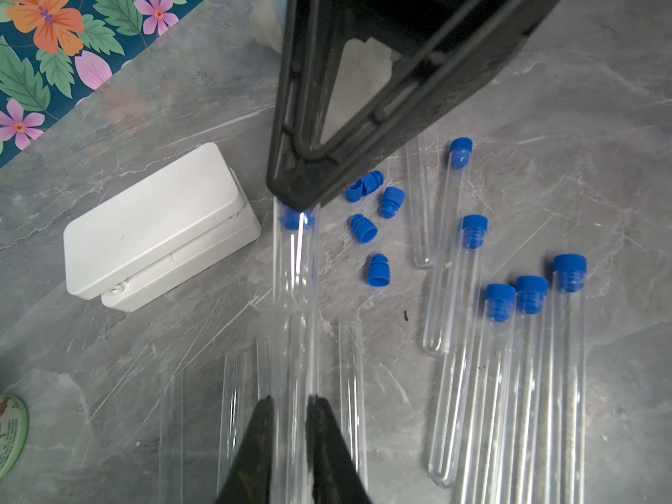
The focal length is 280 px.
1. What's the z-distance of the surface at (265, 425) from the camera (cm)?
7.1 centimeters
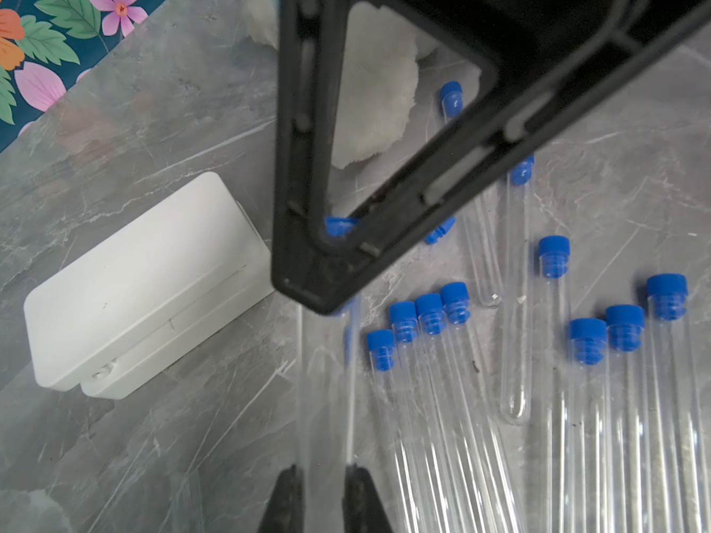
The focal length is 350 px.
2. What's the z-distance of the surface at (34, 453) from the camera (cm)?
21.6 centimeters
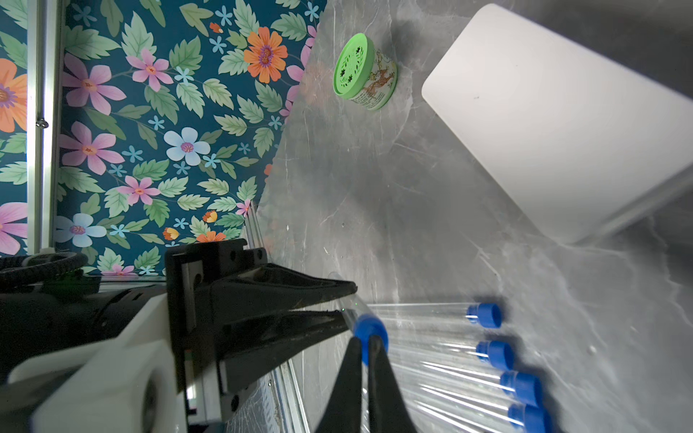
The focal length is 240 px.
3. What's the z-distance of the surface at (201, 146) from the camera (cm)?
59.5 centimeters
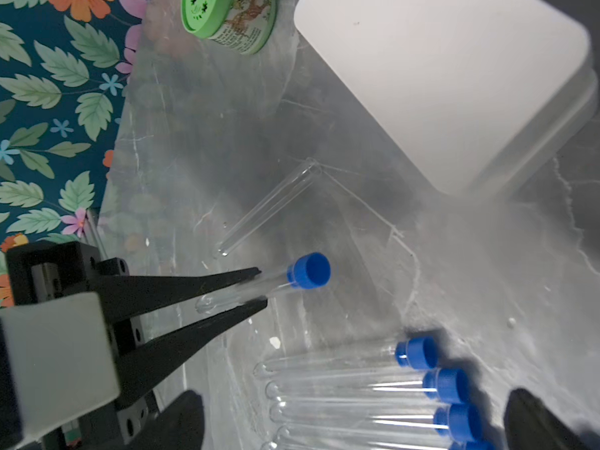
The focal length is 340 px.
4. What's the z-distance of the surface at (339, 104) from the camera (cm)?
23.4 centimeters
